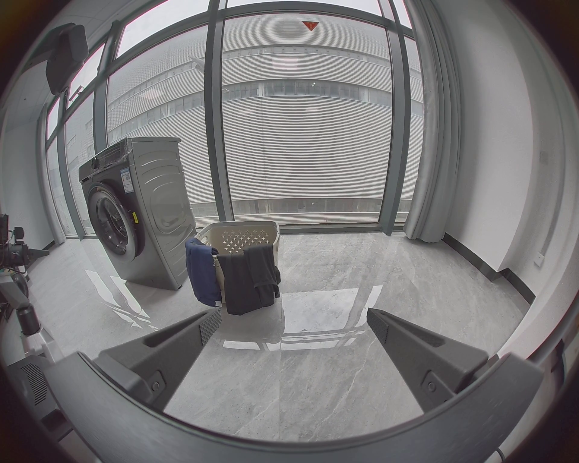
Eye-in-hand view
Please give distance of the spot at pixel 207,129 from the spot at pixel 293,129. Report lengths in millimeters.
638 millimeters.
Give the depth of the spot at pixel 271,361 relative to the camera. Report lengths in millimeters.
479 millimeters.
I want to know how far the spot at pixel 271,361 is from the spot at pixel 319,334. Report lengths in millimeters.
225 millimeters.
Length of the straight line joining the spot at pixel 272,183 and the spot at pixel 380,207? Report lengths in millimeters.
1043 millimeters.
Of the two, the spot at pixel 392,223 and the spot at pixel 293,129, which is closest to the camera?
The spot at pixel 293,129.
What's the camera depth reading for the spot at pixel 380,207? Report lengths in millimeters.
1398 millimeters.
